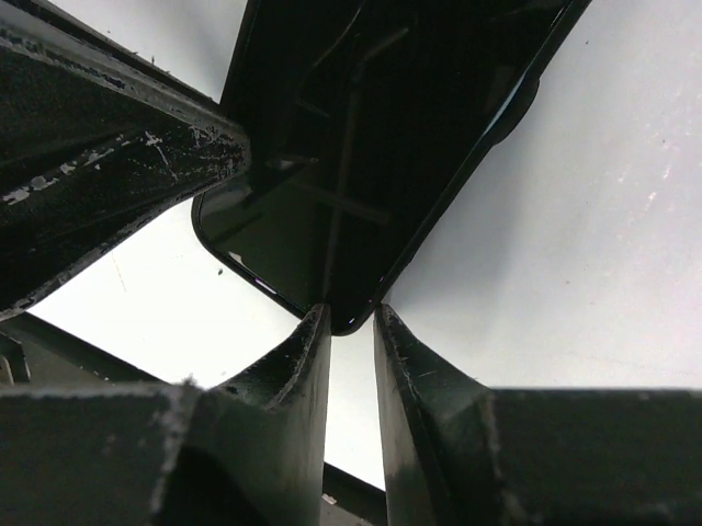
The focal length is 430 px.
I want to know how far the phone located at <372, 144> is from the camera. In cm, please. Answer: approximately 12.3cm
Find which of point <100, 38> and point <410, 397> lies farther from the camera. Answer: point <100, 38>
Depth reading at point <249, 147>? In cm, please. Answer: approximately 13.0cm
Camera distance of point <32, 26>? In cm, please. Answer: approximately 8.3cm
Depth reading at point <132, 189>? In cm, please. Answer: approximately 10.9cm
